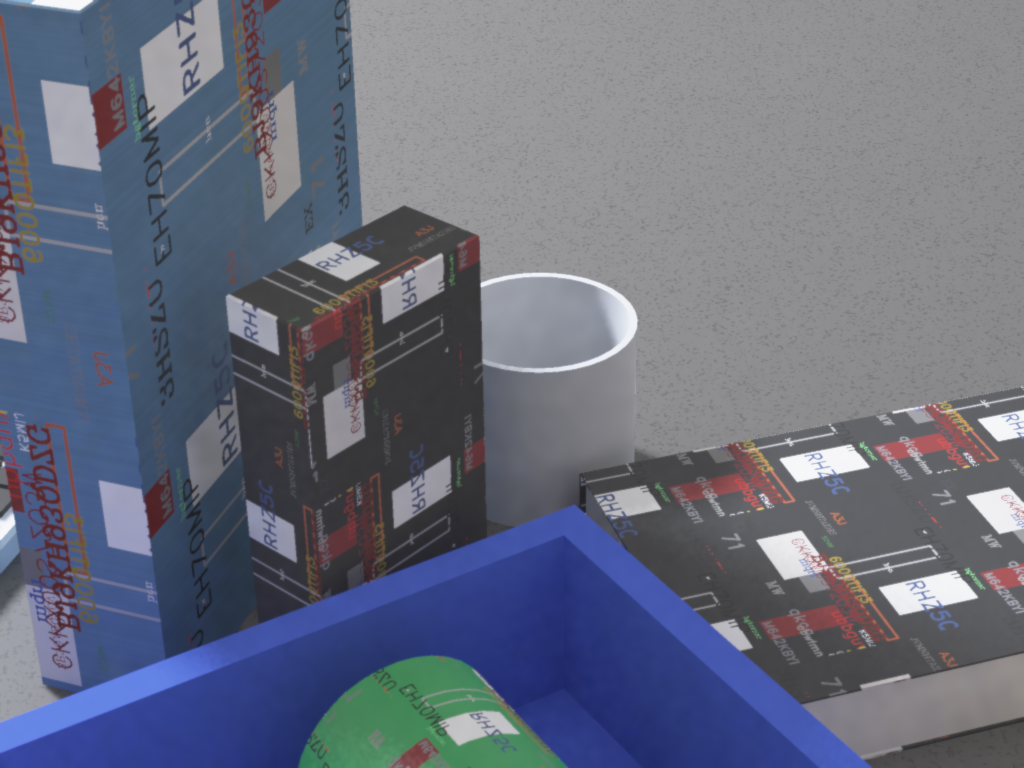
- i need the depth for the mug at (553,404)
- about 85.0 cm
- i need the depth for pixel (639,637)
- about 72.5 cm
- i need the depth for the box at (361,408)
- about 71.7 cm
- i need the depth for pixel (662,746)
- about 73.5 cm
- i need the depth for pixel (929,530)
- about 81.9 cm
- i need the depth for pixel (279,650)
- about 70.3 cm
